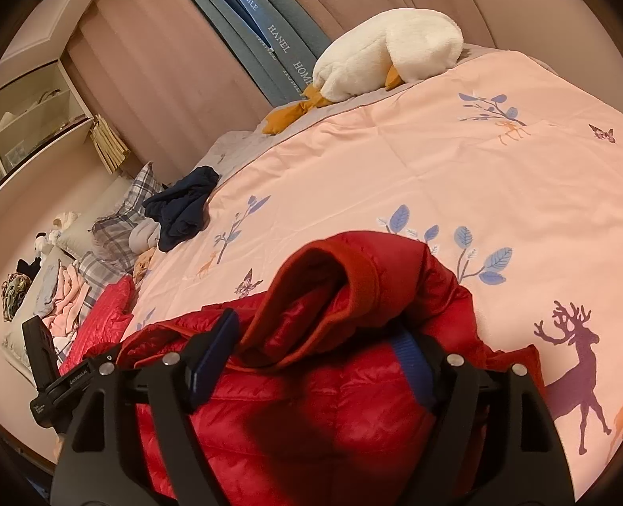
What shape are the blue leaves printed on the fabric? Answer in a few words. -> Oval, with pointed tips
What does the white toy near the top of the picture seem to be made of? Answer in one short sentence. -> It seems to be made of soft, fluffy plush fabric.
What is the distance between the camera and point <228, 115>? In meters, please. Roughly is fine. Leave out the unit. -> 1.18
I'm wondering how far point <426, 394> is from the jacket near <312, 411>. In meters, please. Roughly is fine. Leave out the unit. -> 0.06
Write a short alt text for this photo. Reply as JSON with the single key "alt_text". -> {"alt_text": "Black gripper jaws holding a red quilted garment over a bed in a bedroom, with a white plush toy in the background"}
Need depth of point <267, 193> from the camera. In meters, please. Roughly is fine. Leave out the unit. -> 0.57
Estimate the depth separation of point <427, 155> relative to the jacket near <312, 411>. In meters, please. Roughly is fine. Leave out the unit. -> 0.21
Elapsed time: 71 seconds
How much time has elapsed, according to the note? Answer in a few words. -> 71 seconds
